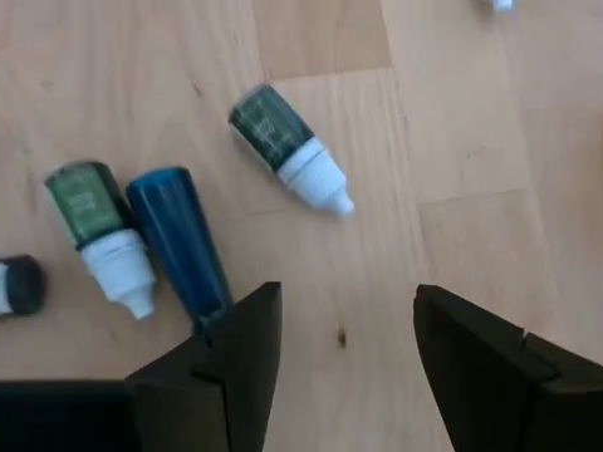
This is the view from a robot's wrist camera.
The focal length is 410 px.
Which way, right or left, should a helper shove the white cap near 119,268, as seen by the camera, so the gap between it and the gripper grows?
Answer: left
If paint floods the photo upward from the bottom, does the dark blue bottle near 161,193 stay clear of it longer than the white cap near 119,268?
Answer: yes
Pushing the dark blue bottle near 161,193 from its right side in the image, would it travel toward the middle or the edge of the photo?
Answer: the edge
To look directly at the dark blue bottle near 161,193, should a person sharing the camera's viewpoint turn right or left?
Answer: left
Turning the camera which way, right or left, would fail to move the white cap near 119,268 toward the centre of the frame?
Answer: right
